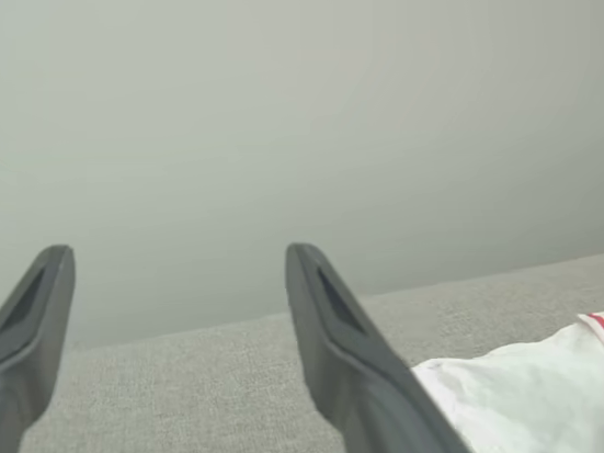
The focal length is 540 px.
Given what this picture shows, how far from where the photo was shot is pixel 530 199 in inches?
28.05

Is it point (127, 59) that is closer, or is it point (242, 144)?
point (127, 59)

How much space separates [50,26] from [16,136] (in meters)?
0.120

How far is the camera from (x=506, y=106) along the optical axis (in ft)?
2.134

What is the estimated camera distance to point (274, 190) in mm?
619

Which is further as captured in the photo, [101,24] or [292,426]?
[101,24]

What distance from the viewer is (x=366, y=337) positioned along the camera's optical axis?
0.286 feet

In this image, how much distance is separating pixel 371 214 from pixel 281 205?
0.108 m

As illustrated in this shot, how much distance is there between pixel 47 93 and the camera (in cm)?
50.3

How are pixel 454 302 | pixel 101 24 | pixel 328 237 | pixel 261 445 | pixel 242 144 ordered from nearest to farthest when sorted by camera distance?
pixel 261 445 → pixel 454 302 → pixel 101 24 → pixel 242 144 → pixel 328 237

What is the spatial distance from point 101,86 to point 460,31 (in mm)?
369

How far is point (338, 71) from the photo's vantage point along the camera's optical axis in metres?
0.580

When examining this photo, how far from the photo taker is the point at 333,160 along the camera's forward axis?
623 millimetres

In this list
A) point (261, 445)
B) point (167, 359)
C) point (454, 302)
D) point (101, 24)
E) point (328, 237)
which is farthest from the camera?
point (328, 237)

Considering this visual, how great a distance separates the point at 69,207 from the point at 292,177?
25.3cm

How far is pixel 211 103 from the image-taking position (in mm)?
556

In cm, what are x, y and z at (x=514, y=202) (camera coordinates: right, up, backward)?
(24.0, 2.9, -70.8)

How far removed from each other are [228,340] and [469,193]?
0.393 m

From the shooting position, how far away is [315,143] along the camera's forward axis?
60.7 centimetres

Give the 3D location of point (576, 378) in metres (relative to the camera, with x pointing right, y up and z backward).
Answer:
(0.125, -0.072, -0.288)

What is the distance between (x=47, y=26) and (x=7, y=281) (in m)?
0.300

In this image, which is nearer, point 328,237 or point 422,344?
point 422,344

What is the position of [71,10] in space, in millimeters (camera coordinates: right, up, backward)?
(-217, 211, -478)
